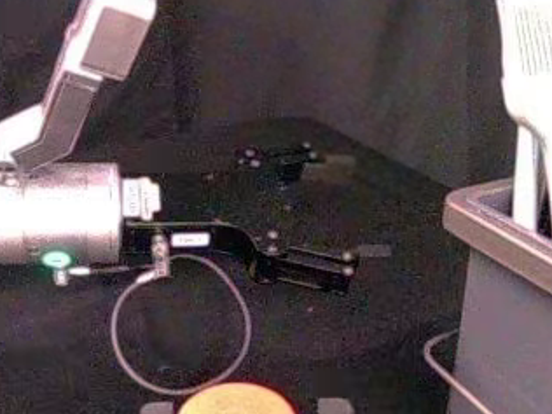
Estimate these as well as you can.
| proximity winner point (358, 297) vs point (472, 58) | point (358, 297) |
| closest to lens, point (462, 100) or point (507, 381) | point (507, 381) |
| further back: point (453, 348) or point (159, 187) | point (453, 348) |
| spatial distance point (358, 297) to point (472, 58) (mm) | 521 |
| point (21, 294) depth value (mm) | 506 |
